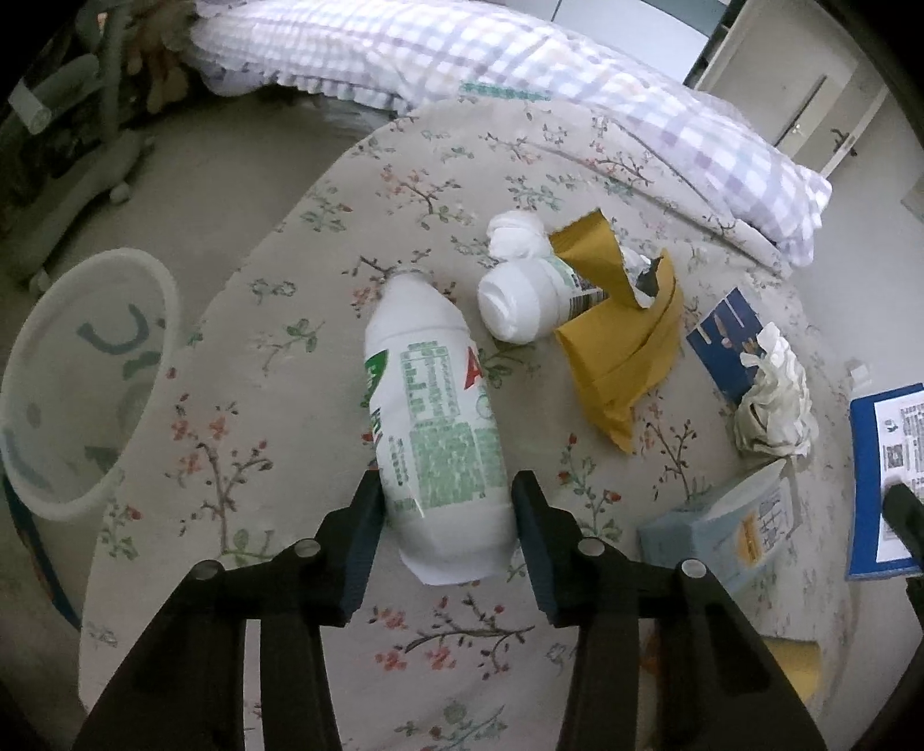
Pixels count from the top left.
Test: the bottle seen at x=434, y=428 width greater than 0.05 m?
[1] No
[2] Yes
[1]
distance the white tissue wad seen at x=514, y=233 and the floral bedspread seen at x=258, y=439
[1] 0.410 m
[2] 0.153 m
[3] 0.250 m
[2]
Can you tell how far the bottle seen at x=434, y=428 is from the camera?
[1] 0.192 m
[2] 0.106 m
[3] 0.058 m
[2]
